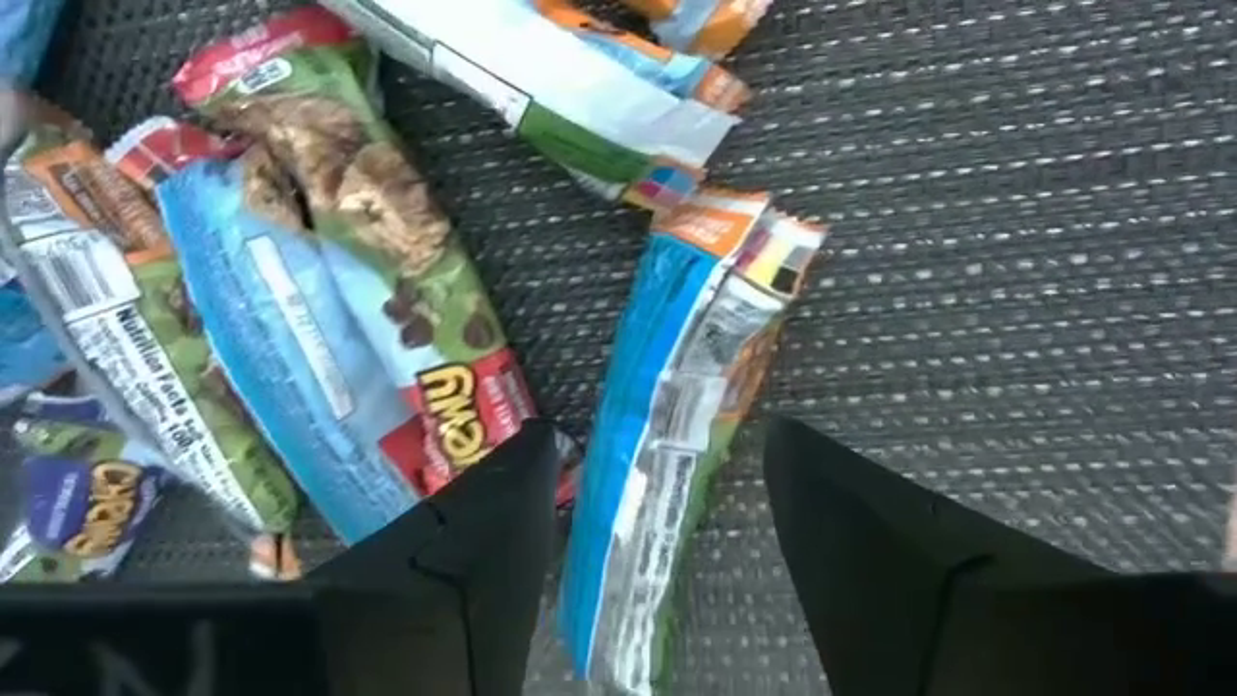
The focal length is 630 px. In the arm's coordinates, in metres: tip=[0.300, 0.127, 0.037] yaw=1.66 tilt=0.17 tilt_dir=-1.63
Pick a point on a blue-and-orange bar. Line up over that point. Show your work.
Blue-and-orange bar: at (689, 348)
Spot straight below the gripper: (679, 424)
Error right in the image: about 0.001 m
Error up in the image: about 0.015 m
Image right, in the arm's axes = (cos(yaw), sin(yaw)) = (cos(1.66), sin(1.66)) = (-0.089, 0.996)
Image up, in the arm's axes = (-sin(yaw), cos(yaw)) = (-0.996, -0.089)
Move = error right * image right + error up * image up = 0.001 * (-0.089, 0.996) + 0.015 * (-0.996, -0.089) = (-0.015, 0.000) m
Goal = tip + move = (0.300, 0.127) + (-0.015, 0.000) = (0.285, 0.127) m
Length of the move = sqrt((-0.015)^2 + 0.000^2) = 0.015 m
Lined up before the move (within 0.02 m)? 0.015 < 0.02, so yes
